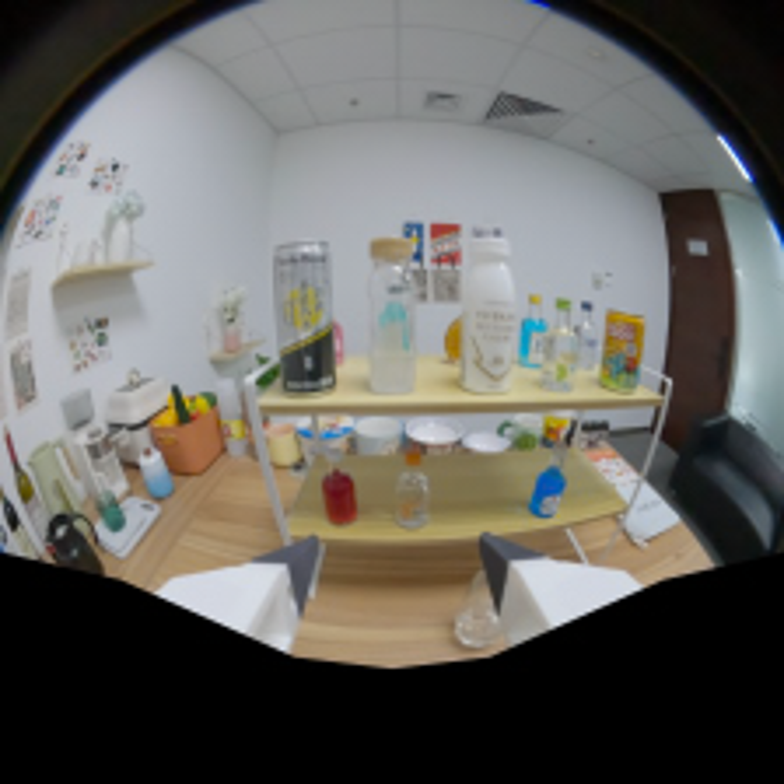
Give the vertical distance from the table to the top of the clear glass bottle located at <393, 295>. 465 millimetres
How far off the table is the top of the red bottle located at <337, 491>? 227 millimetres
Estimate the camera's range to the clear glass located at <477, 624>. 261 millimetres
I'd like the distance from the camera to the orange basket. 643 millimetres
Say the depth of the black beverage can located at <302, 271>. 238 millimetres
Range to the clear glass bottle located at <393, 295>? 255 millimetres
